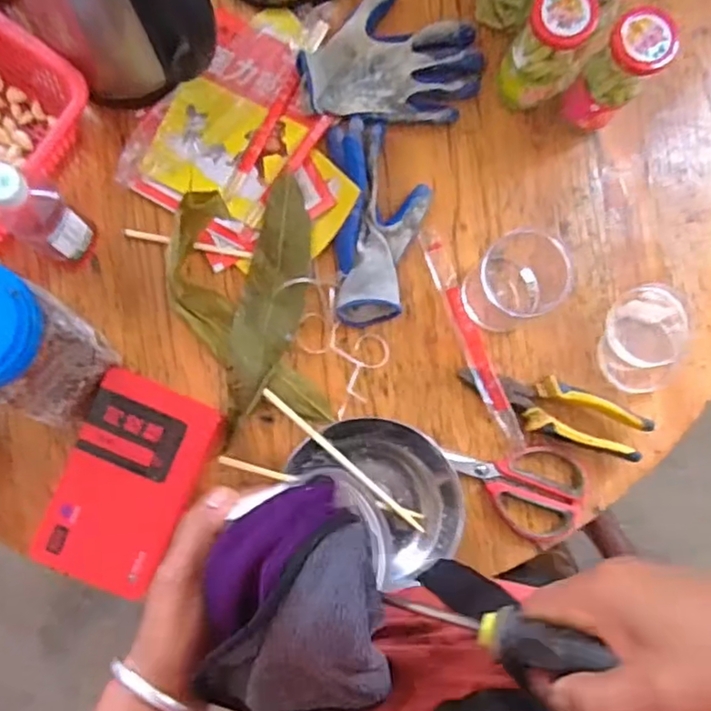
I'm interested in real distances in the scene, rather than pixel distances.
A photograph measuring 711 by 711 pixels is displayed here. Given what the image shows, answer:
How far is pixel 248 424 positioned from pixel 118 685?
14.40 inches

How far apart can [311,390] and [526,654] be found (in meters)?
0.423

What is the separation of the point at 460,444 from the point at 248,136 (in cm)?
40.0

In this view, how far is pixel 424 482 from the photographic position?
26.35 inches

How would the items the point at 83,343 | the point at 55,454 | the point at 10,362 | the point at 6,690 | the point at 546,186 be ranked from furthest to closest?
the point at 6,690 → the point at 546,186 → the point at 55,454 → the point at 83,343 → the point at 10,362

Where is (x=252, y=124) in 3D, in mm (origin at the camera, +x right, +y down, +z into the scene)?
(-114, -244, 704)

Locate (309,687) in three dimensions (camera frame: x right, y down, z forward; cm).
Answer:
(-2.4, 16.9, 30.7)

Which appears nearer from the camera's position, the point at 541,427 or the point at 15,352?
the point at 15,352

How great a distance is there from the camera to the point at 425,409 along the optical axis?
2.263 ft

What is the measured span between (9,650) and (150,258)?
102.2 cm

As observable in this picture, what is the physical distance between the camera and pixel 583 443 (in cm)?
66.6

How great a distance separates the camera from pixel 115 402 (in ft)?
1.976

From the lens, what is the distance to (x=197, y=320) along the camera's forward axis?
0.674 m

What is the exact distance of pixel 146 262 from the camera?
69.7 centimetres

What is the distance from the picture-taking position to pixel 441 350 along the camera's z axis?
698mm

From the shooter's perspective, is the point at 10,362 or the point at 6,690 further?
the point at 6,690

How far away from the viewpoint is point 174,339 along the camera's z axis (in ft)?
2.237

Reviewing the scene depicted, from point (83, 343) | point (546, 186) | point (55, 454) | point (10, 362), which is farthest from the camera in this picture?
point (546, 186)

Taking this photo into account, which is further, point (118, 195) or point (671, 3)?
point (671, 3)

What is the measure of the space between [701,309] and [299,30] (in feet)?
1.706

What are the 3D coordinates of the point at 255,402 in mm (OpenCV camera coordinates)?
(-107, 51, 657)

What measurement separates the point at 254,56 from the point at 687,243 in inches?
19.86

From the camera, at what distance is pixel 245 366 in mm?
658
